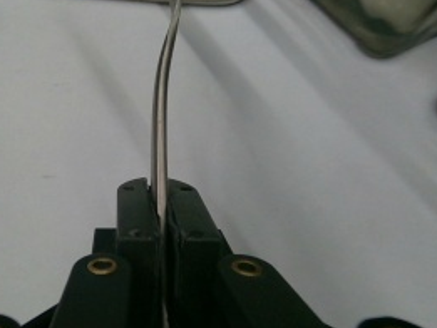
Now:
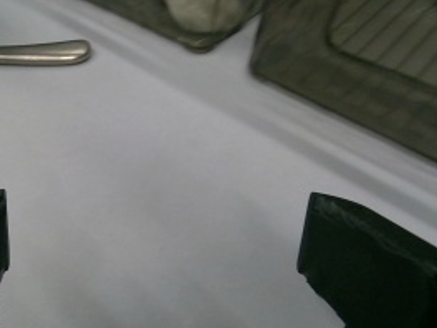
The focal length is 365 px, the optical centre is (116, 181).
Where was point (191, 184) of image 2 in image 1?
[311, 252]
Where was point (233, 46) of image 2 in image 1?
[427, 56]
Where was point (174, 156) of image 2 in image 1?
[301, 206]
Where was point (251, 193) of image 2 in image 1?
[386, 289]
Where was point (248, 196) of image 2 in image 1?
[380, 292]
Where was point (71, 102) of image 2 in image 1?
[190, 90]
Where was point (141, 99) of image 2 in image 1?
[278, 110]
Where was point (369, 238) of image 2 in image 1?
on the gripper
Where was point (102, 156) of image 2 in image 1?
[213, 178]
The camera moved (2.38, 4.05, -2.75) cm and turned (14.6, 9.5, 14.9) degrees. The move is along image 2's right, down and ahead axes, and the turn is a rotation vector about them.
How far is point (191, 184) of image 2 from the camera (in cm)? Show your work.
Same point in image 1: (311, 252)
Lens distortion: small
Without the rotation = (311, 252) rotated by (-14.6, -9.5, -14.9) degrees = (272, 299)
Shift in y = 299 - 184 = 115 px
Pixels from centre = 299 - 181 = 118 px
Depth = (focal length * move down - pixels from centre * move ahead) / shift = (365 * 4.05 - 118 * (-2.75)) / 115 = (1478.25 - (-324.5)) / 115 = 1802.75 / 115 = 15.7 cm
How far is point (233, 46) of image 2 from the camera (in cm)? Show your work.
Same point in image 1: (427, 56)
Lens distortion: small
Without the rotation = (427, 56) rotated by (-14.6, -9.5, -14.9) degrees = (296, 105)
Shift in x = 296 - 233 = 63 px
Pixels from centre = 296 - 116 = 180 px
Depth = (focal length * move right - pixels from centre * move ahead) / shift = (365 * 2.38 - 180 * (-2.75)) / 63 = (868.7 - (-495)) / 63 = 1363.7 / 63 = 21.6 cm
